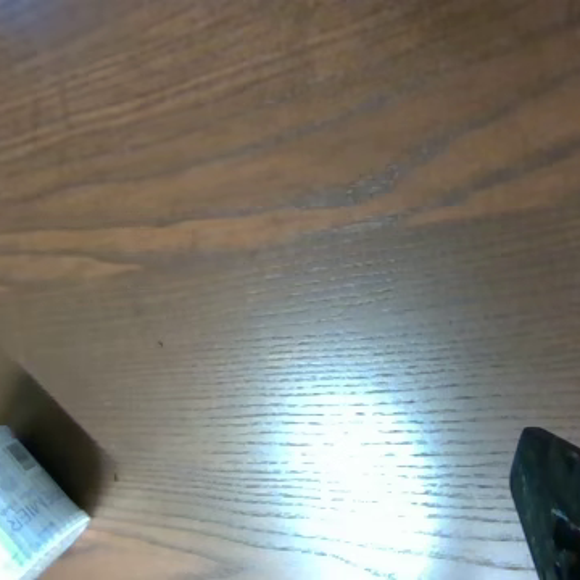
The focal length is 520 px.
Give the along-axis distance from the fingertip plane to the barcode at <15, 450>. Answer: 181 mm forward.
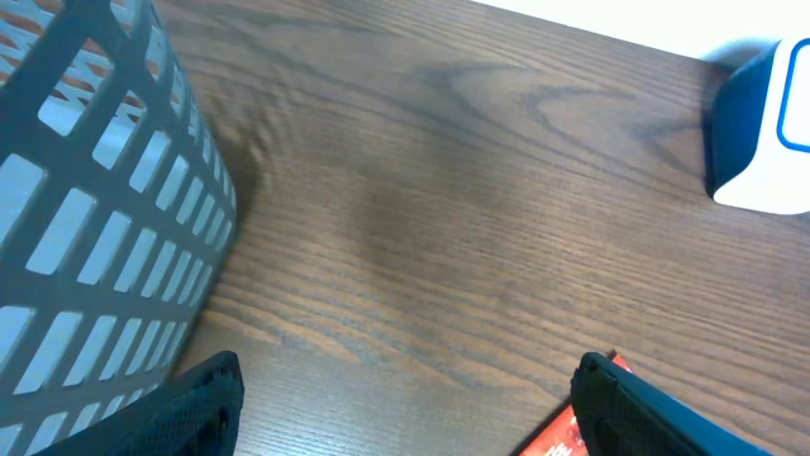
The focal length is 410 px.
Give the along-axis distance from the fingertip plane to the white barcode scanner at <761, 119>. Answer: 246 mm forward.
